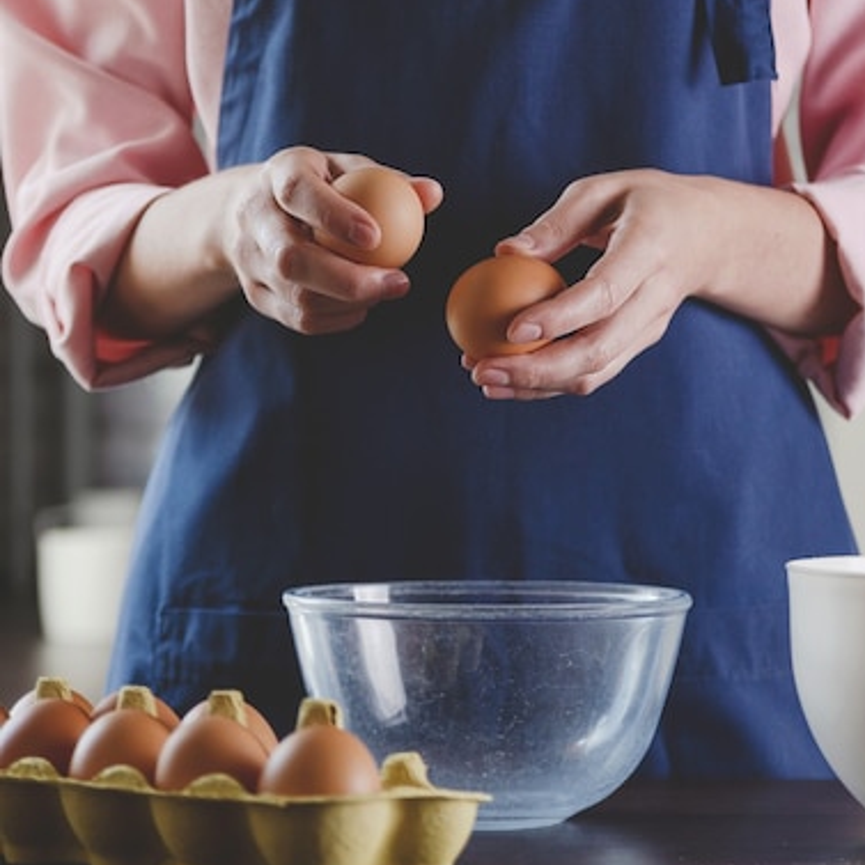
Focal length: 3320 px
Operator: Is the brown egg located at (320, 758) small enough across to fit a 0.1 m opening? True or false?
Robot: true
Operator: Quick one: is the egg held in hand located at (496, 301) under 0.1 m wide? True or false?
Robot: true
Operator: which is nearer, the brown egg located at (320, 758) or the egg held in hand located at (496, 301)
Robot: the brown egg
